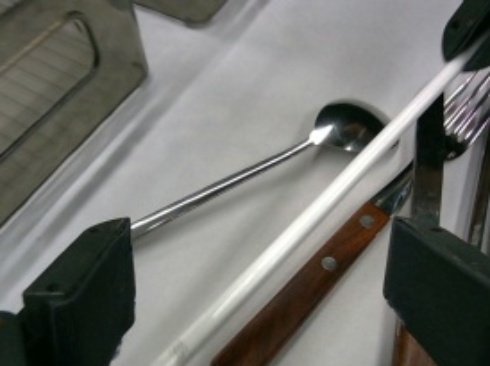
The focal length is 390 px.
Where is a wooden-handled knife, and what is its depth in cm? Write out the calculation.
Location: (299, 295)
Opposite edges: (306, 263), (332, 288)
Apparent span = sqrt((332 - 306)**2 + (288 - 263)**2) = 36 px
Actual span ~ 1.4 cm
Depth = focal length * actual span / apparent span = 390 * 1.4 / 36 = 15.2 cm
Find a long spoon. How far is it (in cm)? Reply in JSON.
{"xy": [254, 168], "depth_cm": 18.6}
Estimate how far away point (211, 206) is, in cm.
18.5
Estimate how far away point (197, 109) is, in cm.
21.3
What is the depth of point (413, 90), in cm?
21.5
